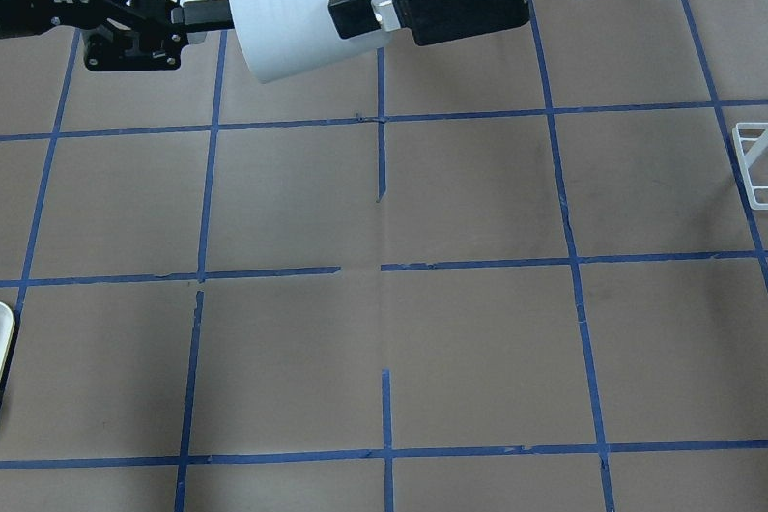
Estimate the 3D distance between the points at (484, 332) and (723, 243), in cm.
33.4
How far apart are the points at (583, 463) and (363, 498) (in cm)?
25.3
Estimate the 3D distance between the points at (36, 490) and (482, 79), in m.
0.804
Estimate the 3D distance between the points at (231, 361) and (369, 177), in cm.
31.7
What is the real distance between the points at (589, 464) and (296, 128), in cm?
59.9
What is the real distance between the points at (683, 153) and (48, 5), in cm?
82.5
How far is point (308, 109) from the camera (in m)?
0.994
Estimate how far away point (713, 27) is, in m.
1.016
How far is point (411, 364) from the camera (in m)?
0.830
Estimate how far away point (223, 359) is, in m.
0.841
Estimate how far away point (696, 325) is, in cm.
83.1
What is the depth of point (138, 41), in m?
0.431
